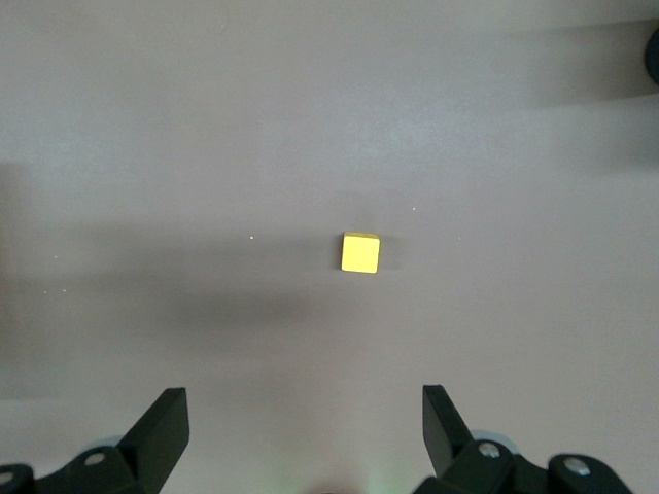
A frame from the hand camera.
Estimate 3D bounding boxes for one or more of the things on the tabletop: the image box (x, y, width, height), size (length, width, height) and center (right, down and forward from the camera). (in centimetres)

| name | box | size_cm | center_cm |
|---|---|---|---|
| yellow cube | [342, 232, 38, 42] | [5.3, 5.1, 4.4] | [4.5, 0.5, 58.2] |

